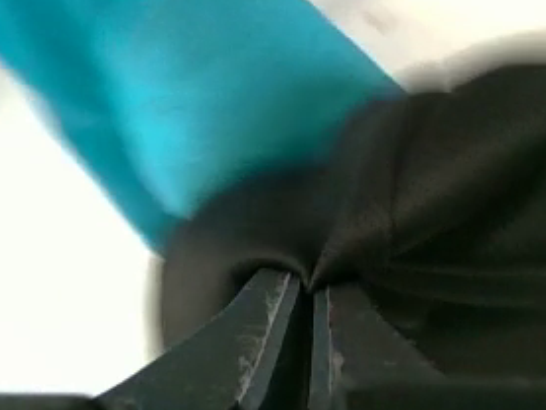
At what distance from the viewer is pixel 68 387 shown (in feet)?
1.67

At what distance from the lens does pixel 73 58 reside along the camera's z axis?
22.6cm

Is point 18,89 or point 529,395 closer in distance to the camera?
point 529,395

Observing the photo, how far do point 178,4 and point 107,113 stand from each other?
60mm

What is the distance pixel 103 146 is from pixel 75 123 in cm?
1.6

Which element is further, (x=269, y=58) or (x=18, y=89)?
(x=18, y=89)

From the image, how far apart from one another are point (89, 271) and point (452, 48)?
0.28m

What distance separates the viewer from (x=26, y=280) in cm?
54.2

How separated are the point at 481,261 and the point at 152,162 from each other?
0.13m

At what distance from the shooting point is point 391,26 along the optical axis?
1.643 feet

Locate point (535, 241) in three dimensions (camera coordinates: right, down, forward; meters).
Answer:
(0.056, 0.008, 0.160)

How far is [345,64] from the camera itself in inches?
9.31

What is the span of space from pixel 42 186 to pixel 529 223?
45.5cm

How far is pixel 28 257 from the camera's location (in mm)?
547

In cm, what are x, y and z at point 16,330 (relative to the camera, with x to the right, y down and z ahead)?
(-17.0, 8.3, 53.3)

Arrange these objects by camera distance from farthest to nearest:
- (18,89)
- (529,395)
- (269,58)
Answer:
(18,89), (269,58), (529,395)

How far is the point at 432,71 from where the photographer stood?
1.579ft

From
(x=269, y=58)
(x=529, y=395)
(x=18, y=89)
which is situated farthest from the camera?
(x=18, y=89)

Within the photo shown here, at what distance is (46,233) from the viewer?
548 mm

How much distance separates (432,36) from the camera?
0.49 m

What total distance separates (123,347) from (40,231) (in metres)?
0.11

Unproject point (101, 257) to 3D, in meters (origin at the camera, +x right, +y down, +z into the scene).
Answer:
(-0.113, 0.034, 0.527)
